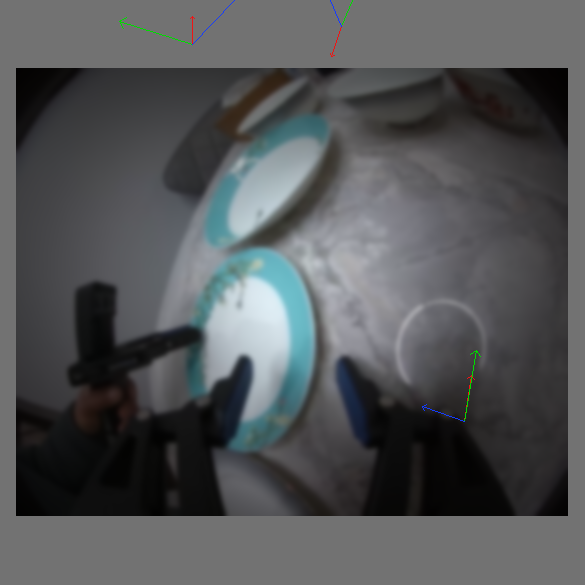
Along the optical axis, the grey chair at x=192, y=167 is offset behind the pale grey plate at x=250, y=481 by 19 inches.
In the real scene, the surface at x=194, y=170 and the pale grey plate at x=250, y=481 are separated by 35 inches, point to point.
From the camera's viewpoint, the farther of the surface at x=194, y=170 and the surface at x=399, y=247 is the surface at x=194, y=170.
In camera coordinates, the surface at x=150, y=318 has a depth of 30 inches.
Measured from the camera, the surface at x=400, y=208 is 5 inches away.
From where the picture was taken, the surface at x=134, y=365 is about 7 inches away.
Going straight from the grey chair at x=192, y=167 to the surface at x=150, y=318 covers 25 inches.
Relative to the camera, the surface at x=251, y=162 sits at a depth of 10 inches.
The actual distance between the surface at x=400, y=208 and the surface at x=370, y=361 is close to 4 inches.
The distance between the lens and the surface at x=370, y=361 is 5 inches.
